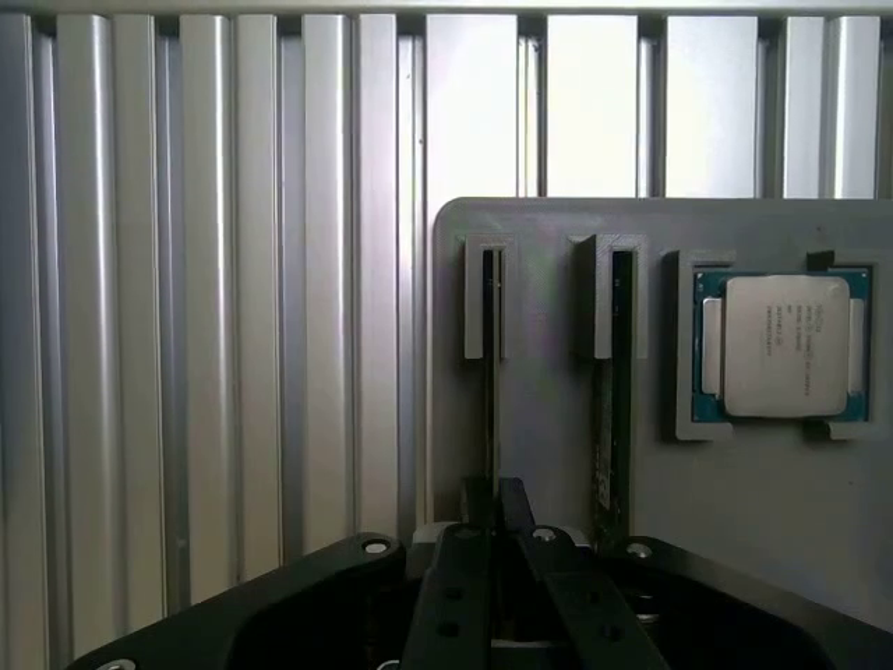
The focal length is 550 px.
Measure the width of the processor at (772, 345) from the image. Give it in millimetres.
53 millimetres
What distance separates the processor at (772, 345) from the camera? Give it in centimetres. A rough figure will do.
16 centimetres
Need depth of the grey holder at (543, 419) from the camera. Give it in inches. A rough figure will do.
7 inches
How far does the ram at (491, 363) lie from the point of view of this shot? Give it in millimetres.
156 millimetres
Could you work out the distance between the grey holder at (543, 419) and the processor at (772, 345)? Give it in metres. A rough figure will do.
0.07 metres
